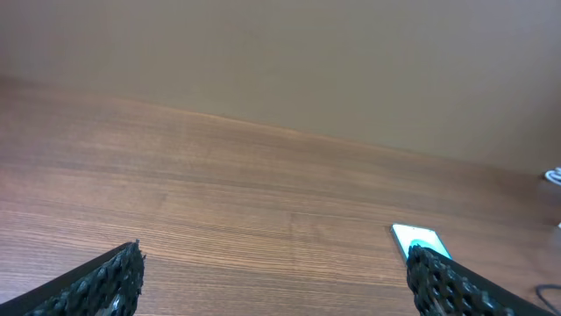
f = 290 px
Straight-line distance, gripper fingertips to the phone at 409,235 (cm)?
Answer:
35.6cm
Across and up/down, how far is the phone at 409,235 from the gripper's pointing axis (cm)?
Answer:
17.9cm to the right / 19.7cm down
